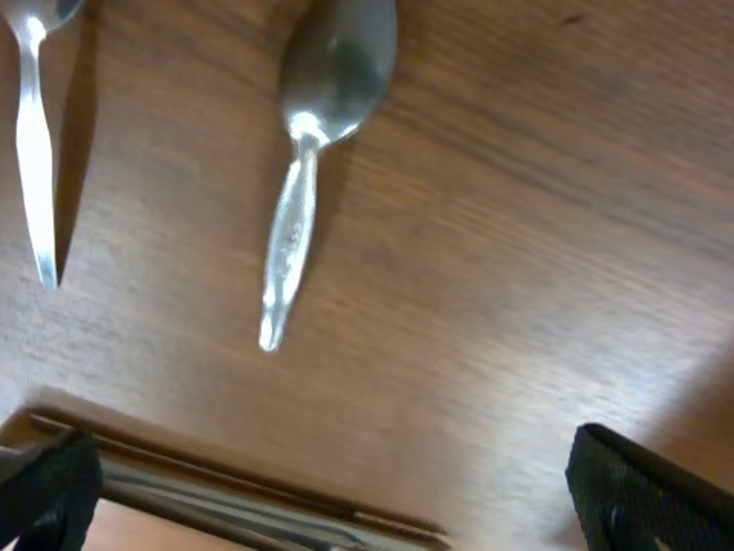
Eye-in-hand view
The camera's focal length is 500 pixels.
How far must I push the gripper forward so the fingertips line up with the spoon near 338,61?
A) 65 mm
B) 101 mm
C) 159 mm
D) 41 mm
A) 65 mm

how do i move the hand so it points straight at the spoon near 338,61, left/right and up/down
A) right 1 mm; down 66 mm
B) right 1 mm; up 66 mm
B) right 1 mm; up 66 mm

